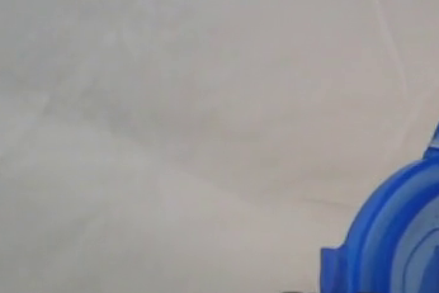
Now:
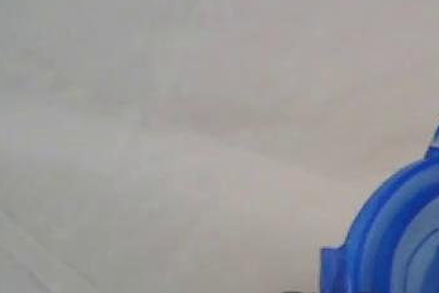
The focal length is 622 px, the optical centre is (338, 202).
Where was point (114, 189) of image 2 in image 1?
[3, 174]
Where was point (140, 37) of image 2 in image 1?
[62, 18]
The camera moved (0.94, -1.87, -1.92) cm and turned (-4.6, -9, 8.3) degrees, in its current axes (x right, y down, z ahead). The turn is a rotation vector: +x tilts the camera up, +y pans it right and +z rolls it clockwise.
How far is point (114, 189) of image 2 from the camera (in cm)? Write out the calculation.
Same point in image 1: (3, 174)
Lens distortion: small
Without the rotation = (3, 174) rotated by (4.6, 9, -8.3) degrees = (115, 166)
Parallax in y = 166 - 189 = -23 px
Pixels from centre = 166 - 202 = -36 px
Depth = (focal length * move down - pixels from centre * move ahead) / parallax = (622 * (-1.87) - (-36) * (-1.92)) / (-23) = (-1163.14 - 69.12) / (-23) = -1232.26 / (-23) = 53.6 cm
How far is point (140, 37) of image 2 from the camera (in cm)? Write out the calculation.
Same point in image 1: (62, 18)
Lens distortion: small
Without the rotation = (62, 18) rotated by (4.6, 9, -8.3) degrees = (141, 9)
Parallax in y = 9 - 37 = -28 px
Pixels from centre = 9 - 202 = -193 px
Depth = (focal length * move down - pixels from centre * move ahead) / parallax = (622 * (-1.87) - (-193) * (-1.92)) / (-28) = (-1163.14 - 370.56) / (-28) = -1533.7 / (-28) = 54.8 cm
